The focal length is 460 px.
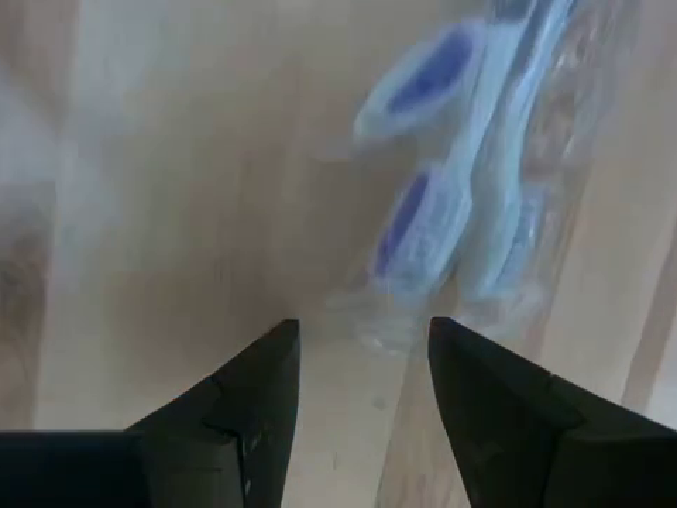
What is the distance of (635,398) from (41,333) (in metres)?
0.179

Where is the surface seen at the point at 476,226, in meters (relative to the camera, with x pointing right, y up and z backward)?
(0.036, 0.007, -0.119)

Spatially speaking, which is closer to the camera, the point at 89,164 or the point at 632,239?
the point at 89,164

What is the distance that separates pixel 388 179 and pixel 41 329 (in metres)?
0.079

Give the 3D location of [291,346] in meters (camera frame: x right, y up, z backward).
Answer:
(-0.009, -0.018, -0.088)

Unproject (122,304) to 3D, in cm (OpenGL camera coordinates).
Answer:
(-4.4, -1.0, -9.2)

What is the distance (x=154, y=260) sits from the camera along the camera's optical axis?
0.303ft

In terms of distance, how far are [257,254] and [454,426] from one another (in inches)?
2.13

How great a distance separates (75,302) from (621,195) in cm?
14.6

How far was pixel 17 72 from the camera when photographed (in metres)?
0.078

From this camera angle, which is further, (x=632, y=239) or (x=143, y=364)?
(x=632, y=239)

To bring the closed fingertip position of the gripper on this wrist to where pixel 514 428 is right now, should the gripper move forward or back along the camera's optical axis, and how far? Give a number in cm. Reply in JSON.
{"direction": "back", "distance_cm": 4.1}

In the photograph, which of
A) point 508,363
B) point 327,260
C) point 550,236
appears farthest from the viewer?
point 550,236

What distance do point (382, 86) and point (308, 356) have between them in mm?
65

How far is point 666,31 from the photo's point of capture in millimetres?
130

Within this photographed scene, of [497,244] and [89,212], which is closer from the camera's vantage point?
[89,212]

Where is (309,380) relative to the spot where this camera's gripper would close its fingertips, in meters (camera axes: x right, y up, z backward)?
(-0.015, -0.011, -0.001)

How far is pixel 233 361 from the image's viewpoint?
0.257 feet

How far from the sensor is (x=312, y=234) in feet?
0.340

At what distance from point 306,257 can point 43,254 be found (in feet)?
0.172

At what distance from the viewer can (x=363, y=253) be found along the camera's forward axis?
10.9 centimetres

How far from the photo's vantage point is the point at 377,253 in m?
0.110

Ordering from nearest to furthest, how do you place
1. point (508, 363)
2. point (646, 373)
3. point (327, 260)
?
point (508, 363) < point (327, 260) < point (646, 373)

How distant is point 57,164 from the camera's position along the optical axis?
0.272ft

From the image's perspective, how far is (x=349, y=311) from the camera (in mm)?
111

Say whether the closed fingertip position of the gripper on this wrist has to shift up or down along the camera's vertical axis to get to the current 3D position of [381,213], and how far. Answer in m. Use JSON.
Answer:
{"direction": "up", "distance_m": 0.030}

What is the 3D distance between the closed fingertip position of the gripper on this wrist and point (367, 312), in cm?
0.7
